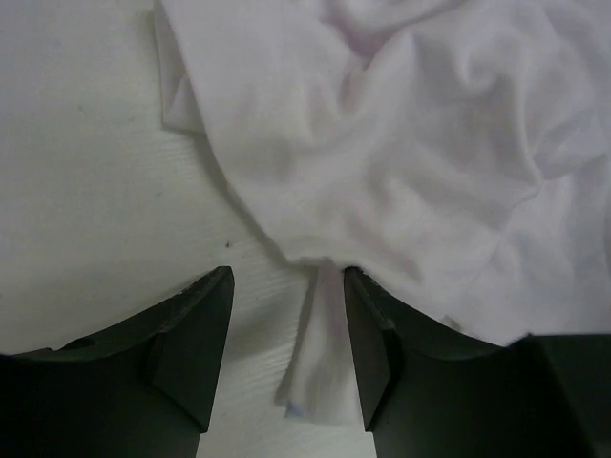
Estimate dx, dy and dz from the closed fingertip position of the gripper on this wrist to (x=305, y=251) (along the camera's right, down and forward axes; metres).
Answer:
(0.007, -0.009, 0.007)

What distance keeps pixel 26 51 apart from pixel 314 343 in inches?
6.25

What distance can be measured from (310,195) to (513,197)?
0.085 m

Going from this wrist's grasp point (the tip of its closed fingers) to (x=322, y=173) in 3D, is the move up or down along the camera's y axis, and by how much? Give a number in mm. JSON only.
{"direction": "up", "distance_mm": 42}

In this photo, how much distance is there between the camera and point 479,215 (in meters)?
0.161

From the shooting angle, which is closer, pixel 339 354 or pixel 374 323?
pixel 374 323

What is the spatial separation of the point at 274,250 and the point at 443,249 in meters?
0.074

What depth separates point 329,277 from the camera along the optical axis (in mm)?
168

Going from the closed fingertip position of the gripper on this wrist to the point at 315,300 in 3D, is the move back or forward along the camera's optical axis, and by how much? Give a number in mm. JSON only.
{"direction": "forward", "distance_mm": 21}

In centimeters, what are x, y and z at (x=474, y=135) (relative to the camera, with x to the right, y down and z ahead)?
(7.2, -4.1, 15.1)

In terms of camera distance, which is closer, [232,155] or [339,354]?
[232,155]

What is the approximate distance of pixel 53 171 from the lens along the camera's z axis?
13.2 centimetres

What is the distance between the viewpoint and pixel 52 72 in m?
0.130

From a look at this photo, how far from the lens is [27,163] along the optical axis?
12.9cm

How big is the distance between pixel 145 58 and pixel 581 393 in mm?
159

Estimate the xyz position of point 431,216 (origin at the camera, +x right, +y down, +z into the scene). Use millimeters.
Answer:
(58, -8, 163)

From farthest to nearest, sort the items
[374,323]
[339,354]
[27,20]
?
[339,354]
[27,20]
[374,323]

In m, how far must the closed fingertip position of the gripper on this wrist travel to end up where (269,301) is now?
0.020

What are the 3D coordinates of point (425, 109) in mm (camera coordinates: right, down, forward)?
(52, -52, 153)

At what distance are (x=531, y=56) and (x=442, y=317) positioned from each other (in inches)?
4.58

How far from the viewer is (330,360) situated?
0.175m

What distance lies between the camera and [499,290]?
19.9 centimetres

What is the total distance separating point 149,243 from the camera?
0.145 meters

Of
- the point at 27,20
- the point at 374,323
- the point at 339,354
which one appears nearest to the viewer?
the point at 374,323

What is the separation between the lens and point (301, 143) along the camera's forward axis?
14.4 centimetres

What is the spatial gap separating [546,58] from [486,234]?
75mm

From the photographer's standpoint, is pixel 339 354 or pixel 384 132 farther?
pixel 339 354
